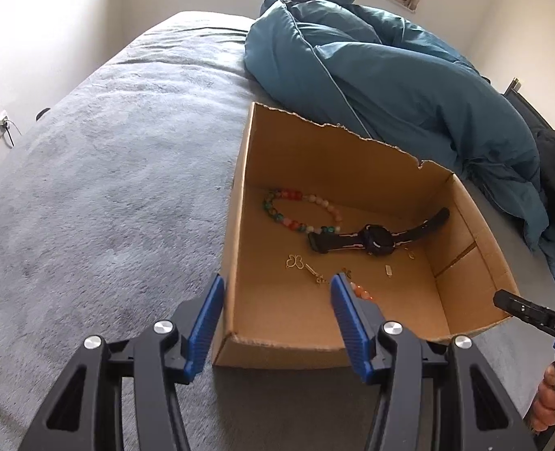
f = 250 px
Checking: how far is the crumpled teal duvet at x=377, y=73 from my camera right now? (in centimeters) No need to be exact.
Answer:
41 cm
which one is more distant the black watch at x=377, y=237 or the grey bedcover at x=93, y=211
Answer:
the black watch
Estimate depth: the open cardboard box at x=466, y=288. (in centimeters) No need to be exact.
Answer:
24 cm
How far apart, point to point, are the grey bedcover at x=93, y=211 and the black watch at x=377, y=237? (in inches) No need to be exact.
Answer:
13 in
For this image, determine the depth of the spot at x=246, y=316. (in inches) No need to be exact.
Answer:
8 in
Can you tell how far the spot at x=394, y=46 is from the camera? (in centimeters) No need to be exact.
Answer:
55 cm
